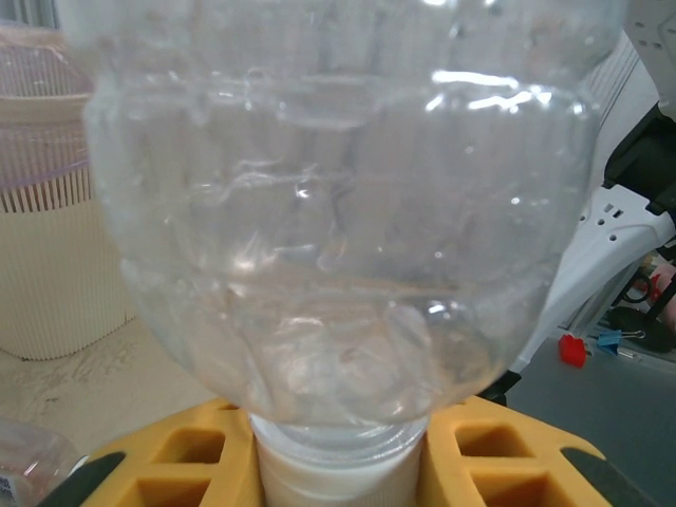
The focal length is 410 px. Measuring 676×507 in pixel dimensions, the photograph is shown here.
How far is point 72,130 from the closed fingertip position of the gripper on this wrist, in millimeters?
358

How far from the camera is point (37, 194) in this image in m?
0.354

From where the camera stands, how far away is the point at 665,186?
343 millimetres

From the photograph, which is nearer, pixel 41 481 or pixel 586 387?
pixel 41 481

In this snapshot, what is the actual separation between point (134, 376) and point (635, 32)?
1.819 ft

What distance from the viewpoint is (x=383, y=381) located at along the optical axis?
0.066 metres

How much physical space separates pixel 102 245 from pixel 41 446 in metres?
0.195

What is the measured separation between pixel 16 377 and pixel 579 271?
0.579m

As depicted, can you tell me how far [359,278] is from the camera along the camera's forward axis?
6.5cm

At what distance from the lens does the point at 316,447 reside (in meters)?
0.061

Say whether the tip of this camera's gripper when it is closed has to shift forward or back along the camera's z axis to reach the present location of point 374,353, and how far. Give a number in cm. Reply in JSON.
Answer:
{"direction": "back", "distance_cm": 2.8}

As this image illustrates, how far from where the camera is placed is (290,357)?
6.5 cm

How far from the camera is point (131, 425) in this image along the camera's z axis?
42.2cm

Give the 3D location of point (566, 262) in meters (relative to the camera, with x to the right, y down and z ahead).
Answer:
(0.213, 0.011, 0.375)

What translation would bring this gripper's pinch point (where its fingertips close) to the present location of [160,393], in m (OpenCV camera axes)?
(-0.196, 0.126, 0.366)

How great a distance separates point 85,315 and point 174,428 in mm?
474

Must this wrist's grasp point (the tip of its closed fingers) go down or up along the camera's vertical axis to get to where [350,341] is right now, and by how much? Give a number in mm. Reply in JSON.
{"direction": "up", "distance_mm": 20}

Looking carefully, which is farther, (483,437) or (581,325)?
(581,325)

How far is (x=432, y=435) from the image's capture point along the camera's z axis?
66 mm

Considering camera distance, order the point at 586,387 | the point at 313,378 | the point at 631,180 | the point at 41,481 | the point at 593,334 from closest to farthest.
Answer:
the point at 313,378 < the point at 41,481 < the point at 631,180 < the point at 586,387 < the point at 593,334

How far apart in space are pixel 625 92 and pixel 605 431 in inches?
18.22

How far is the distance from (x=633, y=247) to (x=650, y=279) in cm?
61.6

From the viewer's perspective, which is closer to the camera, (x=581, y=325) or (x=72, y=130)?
(x=72, y=130)

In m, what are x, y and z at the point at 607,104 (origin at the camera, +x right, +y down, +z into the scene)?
(0.384, -0.206, 0.570)

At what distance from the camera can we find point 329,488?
0.059m

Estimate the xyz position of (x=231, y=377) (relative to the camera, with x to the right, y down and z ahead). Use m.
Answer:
(-0.017, 0.021, 0.069)

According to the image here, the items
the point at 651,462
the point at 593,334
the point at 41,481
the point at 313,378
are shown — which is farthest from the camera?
the point at 593,334
